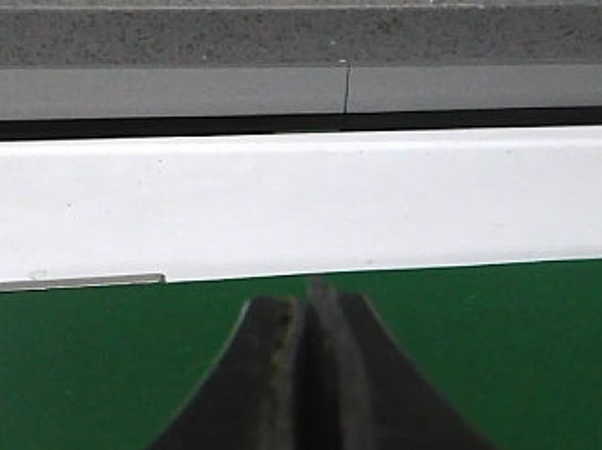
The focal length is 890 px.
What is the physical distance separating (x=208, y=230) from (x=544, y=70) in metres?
0.239

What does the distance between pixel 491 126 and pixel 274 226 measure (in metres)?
0.174

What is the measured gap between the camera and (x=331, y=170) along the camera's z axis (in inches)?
21.90

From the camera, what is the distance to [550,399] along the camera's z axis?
357 millimetres

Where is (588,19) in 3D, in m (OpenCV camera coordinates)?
(0.172, -0.124, 0.530)

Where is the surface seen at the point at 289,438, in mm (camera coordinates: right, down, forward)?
(-1, 20, 85)

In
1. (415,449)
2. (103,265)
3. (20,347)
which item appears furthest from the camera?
(103,265)

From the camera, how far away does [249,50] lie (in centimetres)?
53.4

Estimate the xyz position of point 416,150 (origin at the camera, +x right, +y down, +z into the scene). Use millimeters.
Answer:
(75, -48, 573)

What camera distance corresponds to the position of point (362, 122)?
0.590 m

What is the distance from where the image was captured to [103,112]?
0.570 m

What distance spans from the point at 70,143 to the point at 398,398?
510 mm

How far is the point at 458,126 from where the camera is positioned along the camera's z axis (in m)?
0.592

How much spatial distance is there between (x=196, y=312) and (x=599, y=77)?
0.336m

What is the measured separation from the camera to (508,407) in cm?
35.4

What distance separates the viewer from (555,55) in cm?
55.1

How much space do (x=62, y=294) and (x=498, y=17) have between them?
30.1 centimetres

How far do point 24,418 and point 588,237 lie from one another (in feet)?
1.073

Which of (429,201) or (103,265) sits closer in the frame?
(103,265)

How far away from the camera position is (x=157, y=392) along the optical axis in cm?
35.5

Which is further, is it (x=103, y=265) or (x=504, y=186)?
(x=504, y=186)

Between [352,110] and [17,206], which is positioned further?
[352,110]

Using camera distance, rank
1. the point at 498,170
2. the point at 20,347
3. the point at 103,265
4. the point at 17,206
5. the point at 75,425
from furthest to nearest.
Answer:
the point at 498,170 > the point at 17,206 > the point at 103,265 > the point at 20,347 > the point at 75,425
